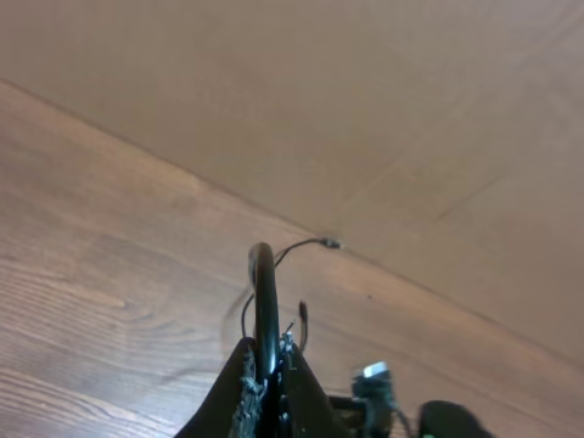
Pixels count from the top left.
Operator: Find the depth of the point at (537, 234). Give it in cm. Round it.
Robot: 66
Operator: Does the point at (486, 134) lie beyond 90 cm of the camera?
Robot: no
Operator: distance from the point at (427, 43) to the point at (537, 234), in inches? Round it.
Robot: 15
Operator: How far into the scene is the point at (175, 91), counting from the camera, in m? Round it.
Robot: 0.56
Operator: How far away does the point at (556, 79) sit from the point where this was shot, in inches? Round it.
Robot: 18
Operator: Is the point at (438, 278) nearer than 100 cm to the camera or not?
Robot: yes
